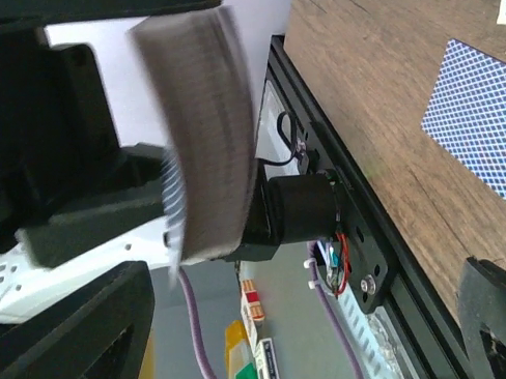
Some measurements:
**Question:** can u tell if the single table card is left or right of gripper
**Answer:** right

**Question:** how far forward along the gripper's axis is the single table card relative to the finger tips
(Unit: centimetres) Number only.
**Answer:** 13.0

